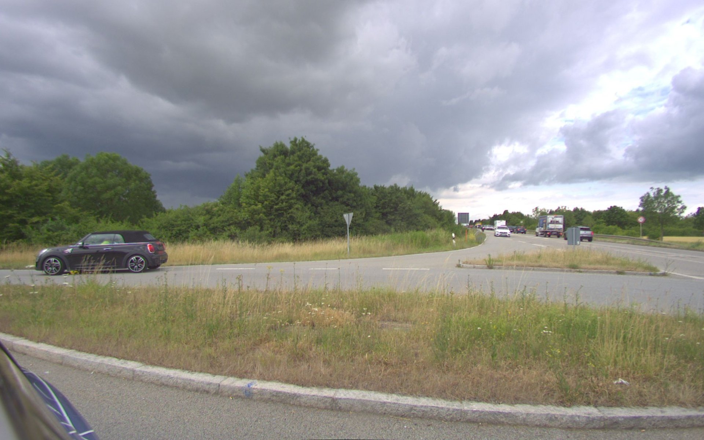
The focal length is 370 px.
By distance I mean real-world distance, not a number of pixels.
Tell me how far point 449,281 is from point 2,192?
91.1 feet

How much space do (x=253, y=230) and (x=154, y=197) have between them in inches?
504

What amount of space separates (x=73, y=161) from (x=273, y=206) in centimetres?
2214

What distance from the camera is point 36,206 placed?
78.8ft

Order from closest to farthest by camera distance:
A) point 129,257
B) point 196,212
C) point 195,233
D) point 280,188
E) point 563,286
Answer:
point 563,286 < point 129,257 < point 195,233 < point 196,212 < point 280,188

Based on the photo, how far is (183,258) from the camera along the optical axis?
41.7 feet

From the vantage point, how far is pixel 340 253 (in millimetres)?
21227

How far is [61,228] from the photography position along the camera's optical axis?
77.9 ft

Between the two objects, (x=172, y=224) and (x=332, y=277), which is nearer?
(x=332, y=277)

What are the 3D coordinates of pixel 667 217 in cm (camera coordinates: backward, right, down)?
(-4137, 3625, -14)

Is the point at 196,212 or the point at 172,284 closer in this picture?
the point at 172,284

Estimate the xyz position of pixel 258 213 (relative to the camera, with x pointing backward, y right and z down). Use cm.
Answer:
(-2877, -690, -43)

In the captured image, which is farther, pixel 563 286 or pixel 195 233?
pixel 195 233

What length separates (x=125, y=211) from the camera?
30.2 m

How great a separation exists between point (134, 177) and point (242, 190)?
34.7 feet

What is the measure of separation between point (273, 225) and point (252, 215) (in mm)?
1826

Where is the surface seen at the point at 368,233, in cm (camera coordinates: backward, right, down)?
(-3313, 196, 132)

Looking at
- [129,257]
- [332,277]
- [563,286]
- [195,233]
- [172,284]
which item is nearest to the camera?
[563,286]

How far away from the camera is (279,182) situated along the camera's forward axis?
99.5ft

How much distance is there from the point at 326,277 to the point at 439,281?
3220 millimetres

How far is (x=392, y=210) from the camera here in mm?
40683

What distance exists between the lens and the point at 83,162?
100 ft

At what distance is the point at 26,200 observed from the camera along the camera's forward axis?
23.6 metres
